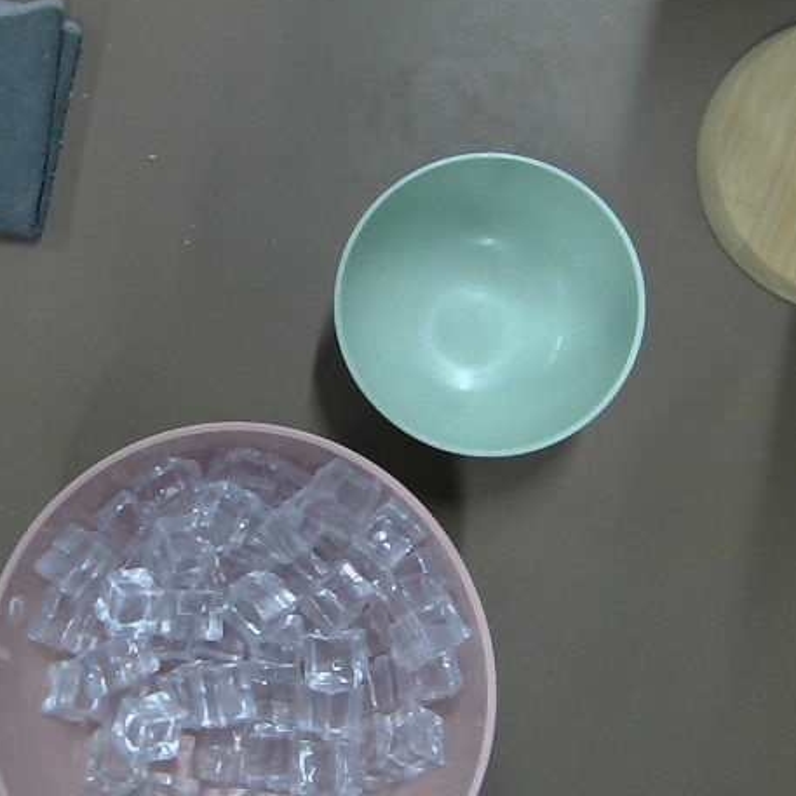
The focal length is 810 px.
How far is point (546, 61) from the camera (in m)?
0.418
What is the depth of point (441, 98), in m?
0.420
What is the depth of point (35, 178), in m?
0.417
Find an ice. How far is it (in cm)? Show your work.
Location: (333, 661)
Edges: (301, 666), (367, 658)
Apparent size = √((367 − 301)² + (666 − 658)²) = 66 px
True size ≈ 2.9 cm
Depth = focal length × true size ÷ apparent size = 810 × 2.9 ÷ 66 = 35.6 cm
